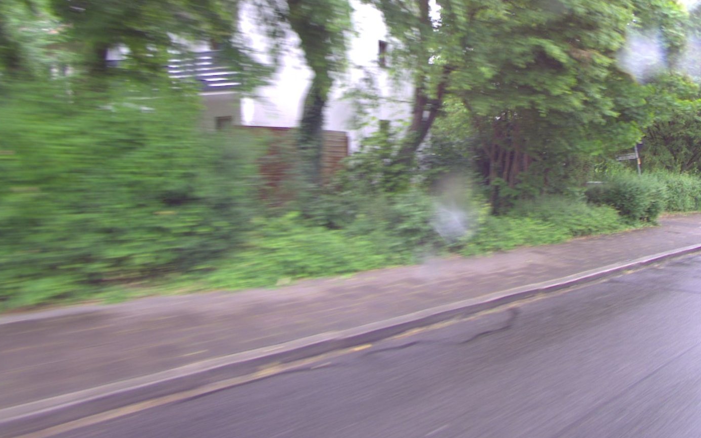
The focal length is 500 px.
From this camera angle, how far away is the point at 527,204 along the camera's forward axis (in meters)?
12.7

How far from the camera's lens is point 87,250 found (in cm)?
541

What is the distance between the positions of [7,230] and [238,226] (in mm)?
3243

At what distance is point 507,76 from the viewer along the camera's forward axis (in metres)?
8.85

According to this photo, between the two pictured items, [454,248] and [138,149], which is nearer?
[138,149]

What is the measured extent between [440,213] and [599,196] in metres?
9.63

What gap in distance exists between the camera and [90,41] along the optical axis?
258 inches

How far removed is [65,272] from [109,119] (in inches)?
62.9

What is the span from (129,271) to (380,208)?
15.0 ft

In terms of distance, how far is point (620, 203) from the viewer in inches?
615

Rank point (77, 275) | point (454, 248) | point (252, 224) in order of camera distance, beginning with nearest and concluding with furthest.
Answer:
1. point (77, 275)
2. point (252, 224)
3. point (454, 248)

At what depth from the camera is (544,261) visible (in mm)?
8905

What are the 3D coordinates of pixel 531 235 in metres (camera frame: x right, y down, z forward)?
(4.06, 0.37, 11.03)

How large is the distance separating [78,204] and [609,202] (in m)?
15.1

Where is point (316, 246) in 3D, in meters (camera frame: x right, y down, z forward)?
(-0.47, 0.38, 7.25)

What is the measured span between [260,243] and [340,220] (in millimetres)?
3016

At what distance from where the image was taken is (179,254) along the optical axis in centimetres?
615

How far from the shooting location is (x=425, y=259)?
8.41m

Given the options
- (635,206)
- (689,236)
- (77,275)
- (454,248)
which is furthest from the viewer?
(635,206)

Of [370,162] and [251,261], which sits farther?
[370,162]

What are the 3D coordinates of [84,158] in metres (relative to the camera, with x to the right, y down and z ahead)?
(-2.69, -0.60, 5.28)

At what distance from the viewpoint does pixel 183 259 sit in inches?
259

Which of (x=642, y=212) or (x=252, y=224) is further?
(x=642, y=212)
